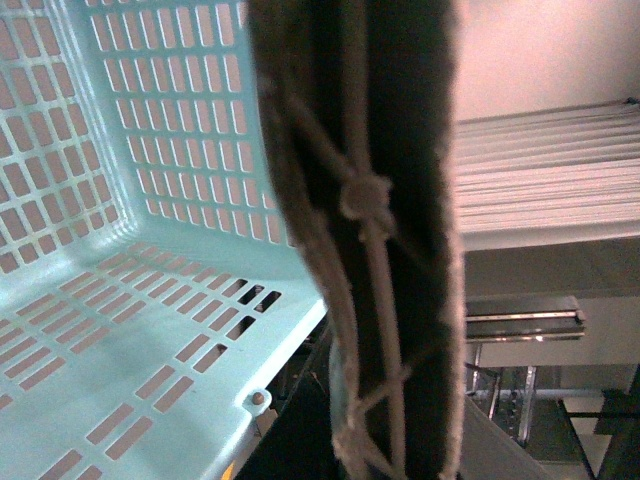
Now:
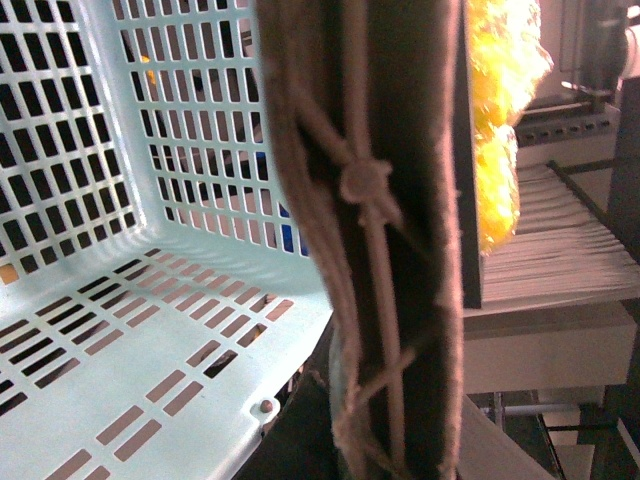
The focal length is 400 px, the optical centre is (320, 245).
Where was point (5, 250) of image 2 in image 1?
out of view
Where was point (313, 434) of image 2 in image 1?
on the gripper
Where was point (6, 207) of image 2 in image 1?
out of view
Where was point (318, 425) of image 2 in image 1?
on the gripper
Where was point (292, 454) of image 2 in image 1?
on the gripper
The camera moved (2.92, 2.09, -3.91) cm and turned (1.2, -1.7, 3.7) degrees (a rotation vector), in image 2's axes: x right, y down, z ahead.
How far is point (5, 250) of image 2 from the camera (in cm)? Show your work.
Match in image 1: out of view, so can't triangulate
Depth by eye ≈ 26.8 cm
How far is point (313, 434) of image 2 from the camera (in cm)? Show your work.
Match in image 1: it moves with the camera, so can't triangulate
Depth by eye ≈ 6.9 cm
